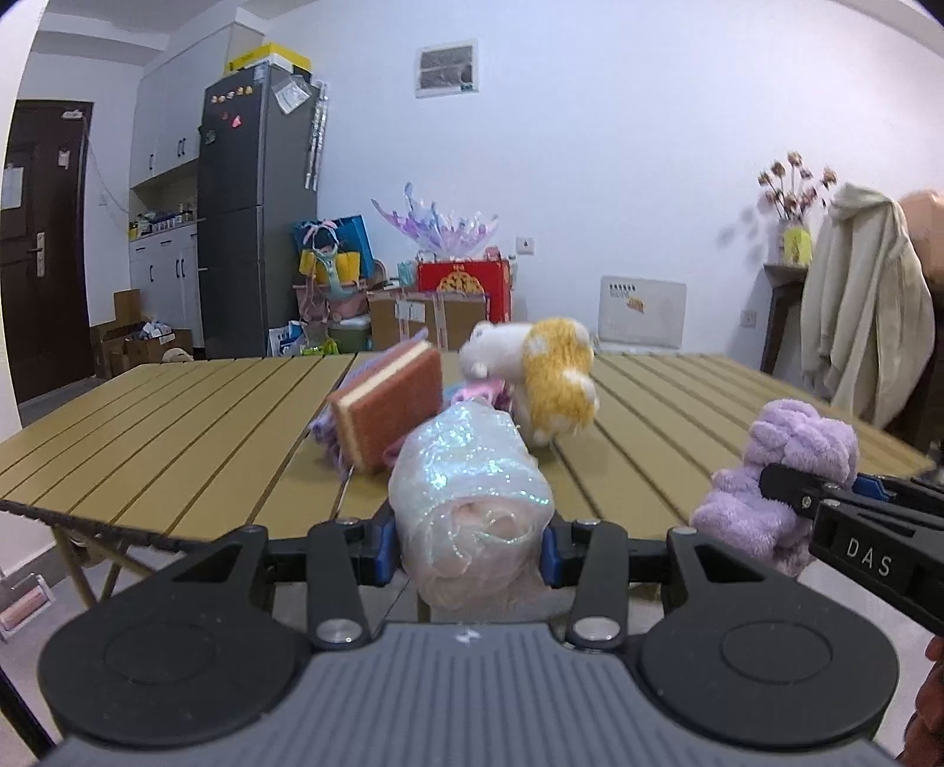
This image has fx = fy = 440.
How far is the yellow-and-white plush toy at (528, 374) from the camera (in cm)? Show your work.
Real span: about 11.0 cm
Edge pixels: (523, 322), (535, 446)
Span in the image = sqrt((535 - 523)^2 + (446 - 322)^2) = 125 px
Distance from the camera = focal length * real span / span in the image = 440 * 11.0 / 125 = 38.7 cm
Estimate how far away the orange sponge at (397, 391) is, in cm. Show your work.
Real span: about 11.4 cm
Edge pixels: (339, 448), (439, 351)
Span in the image = sqrt((439 - 339)^2 + (448 - 351)^2) = 139 px
Distance from the camera = focal length * real span / span in the image = 440 * 11.4 / 139 = 36.1 cm
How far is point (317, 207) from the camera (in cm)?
240.0
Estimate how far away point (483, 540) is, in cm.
10.9
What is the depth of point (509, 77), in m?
1.91
